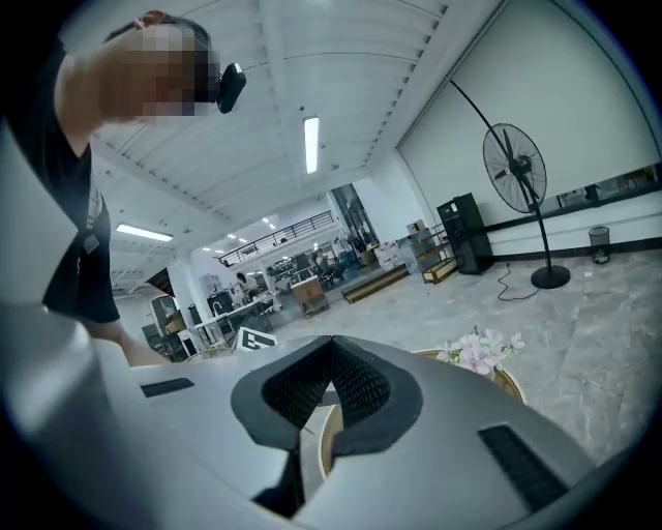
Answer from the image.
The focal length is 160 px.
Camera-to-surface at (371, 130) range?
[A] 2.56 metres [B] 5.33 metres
A
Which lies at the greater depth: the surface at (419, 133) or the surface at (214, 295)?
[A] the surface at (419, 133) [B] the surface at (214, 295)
B
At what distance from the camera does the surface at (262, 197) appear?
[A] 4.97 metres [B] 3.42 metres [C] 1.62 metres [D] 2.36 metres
B
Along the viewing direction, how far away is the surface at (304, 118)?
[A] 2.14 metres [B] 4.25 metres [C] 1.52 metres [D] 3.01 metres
C
